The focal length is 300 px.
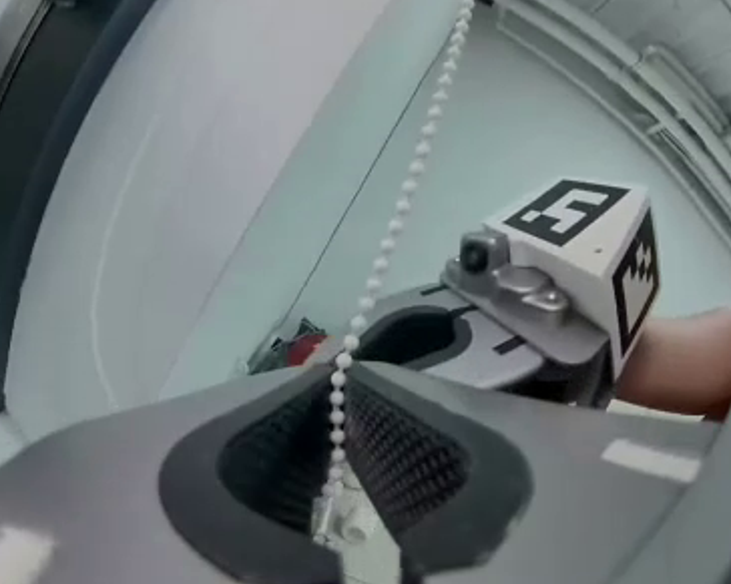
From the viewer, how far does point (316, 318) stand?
164.4 centimetres

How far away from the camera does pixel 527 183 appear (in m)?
1.70

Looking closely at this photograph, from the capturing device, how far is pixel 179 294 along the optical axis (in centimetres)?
24.0

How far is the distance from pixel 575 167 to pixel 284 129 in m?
2.17

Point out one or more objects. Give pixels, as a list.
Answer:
- bead chain [404,211]

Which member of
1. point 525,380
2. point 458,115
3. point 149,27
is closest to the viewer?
point 525,380

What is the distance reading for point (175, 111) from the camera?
20.3cm

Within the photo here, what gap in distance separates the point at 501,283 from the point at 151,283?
0.28 metres

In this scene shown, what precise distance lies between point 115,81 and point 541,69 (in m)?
2.28

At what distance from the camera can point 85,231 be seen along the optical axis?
0.756ft

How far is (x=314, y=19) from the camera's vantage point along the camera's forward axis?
0.604ft

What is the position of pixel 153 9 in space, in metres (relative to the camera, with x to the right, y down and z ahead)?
(-0.212, -0.272, 0.173)

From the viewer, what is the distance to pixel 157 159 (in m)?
0.21

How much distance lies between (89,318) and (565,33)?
2.30 metres

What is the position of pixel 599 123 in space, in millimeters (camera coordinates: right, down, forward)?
(1650, -1047, 1611)

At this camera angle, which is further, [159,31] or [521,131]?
[521,131]

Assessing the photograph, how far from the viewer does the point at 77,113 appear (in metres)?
0.19

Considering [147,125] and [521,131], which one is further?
[521,131]
